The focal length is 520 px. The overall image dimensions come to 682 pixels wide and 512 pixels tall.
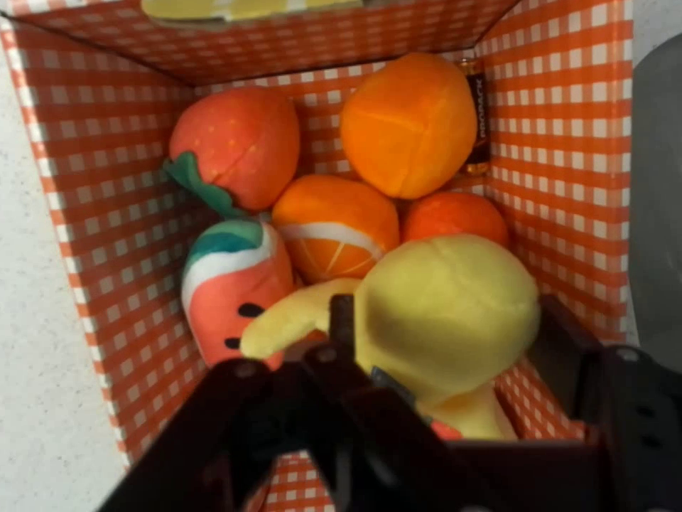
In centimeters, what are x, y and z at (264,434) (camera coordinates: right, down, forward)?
(-1.7, 3.9, 11.4)

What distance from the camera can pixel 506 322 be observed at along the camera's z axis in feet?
0.477

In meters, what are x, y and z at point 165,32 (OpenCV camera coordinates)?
(-0.057, -0.073, 0.172)

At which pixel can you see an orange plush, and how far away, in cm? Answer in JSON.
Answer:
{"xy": [408, 124], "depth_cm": 19.6}

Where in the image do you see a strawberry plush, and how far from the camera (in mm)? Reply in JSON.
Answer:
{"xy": [245, 145], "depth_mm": 195}

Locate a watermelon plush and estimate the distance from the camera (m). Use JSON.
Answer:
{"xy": [236, 284], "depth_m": 0.187}

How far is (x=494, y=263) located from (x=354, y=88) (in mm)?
118

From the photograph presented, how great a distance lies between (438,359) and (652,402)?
0.063 m

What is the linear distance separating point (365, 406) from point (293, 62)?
0.532 ft

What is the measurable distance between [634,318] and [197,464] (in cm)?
25.8

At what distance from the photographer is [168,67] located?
0.210 m

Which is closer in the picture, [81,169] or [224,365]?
[224,365]

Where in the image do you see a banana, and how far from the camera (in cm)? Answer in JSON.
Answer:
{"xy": [288, 318], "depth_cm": 19.2}

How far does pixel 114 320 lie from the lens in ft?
0.606

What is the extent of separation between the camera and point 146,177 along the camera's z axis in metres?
0.203

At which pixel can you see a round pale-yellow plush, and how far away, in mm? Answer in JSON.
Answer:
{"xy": [455, 303], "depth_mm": 146}

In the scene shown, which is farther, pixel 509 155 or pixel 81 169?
pixel 509 155

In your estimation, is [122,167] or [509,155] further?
[509,155]

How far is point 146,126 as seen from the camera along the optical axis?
0.668 feet

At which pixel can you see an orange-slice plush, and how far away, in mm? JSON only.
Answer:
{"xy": [337, 220], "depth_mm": 207}

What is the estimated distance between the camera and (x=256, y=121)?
0.196m

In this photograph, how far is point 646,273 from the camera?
26.6cm

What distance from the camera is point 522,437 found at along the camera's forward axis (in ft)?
0.862
